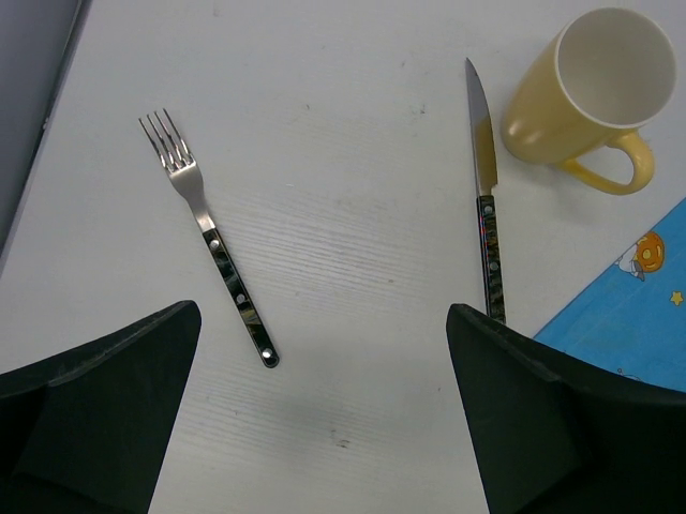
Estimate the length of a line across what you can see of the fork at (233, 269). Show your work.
Physical span ≈ 22.1 cm
Endpoints: (153, 113), (279, 358)
Span in pixels = √((279 - 153)² + (358 - 113)²) = 276 px
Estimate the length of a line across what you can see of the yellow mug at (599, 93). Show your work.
Physical span ≈ 8.0 cm
Endpoints: (530, 67), (654, 115)
Span in pixels = √((654 - 530)² + (115 - 67)²) = 133 px
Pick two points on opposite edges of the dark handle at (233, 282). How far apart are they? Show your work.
Physical span ≈ 11.5 cm
Endpoints: (209, 231), (274, 367)
Span in pixels = √((274 - 209)² + (367 - 231)²) = 151 px
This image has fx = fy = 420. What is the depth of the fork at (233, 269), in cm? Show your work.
Distance = focal length × physical span / span in pixels = 420 × 22.1 / 276 = 33.6 cm
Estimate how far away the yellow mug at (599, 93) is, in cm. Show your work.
Distance = focal length × physical span / span in pixels = 420 × 8.0 / 133 = 25.3 cm
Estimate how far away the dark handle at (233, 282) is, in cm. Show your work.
Distance = focal length × physical span / span in pixels = 420 × 11.5 / 151 = 32.0 cm
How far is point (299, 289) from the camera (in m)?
0.329
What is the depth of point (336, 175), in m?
0.340
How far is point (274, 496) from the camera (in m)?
0.313
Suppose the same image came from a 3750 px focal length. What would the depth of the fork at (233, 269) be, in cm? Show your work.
Distance = focal length × physical span / span in pixels = 3750 × 22.1 / 276 = 300.3 cm
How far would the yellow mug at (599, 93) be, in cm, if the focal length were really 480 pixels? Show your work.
Distance = focal length × physical span / span in pixels = 480 × 8.0 / 133 = 28.9 cm
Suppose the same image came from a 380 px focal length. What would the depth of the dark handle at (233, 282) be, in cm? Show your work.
Distance = focal length × physical span / span in pixels = 380 × 11.5 / 151 = 28.9 cm
